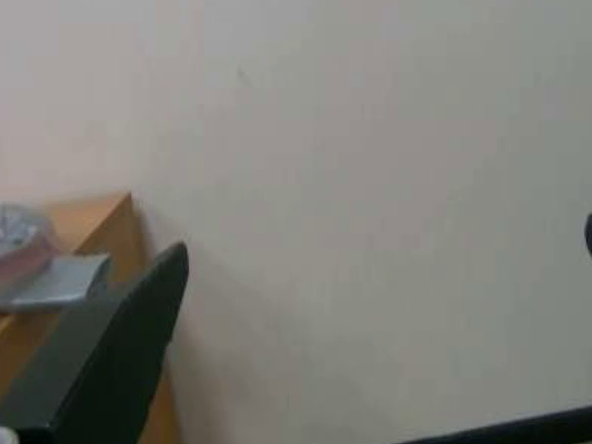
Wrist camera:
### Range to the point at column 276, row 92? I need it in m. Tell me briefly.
The point at column 276, row 92 appears at a camera distance of 0.695 m.

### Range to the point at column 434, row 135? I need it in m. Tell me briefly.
The point at column 434, row 135 appears at a camera distance of 0.698 m.

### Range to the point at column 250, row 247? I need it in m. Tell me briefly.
The point at column 250, row 247 appears at a camera distance of 0.757 m.

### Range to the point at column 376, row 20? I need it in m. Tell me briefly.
The point at column 376, row 20 appears at a camera distance of 0.662 m.

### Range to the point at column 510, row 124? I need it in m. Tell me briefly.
The point at column 510, row 124 appears at a camera distance of 0.687 m.

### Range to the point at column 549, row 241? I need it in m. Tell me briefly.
The point at column 549, row 241 appears at a camera distance of 0.730 m.

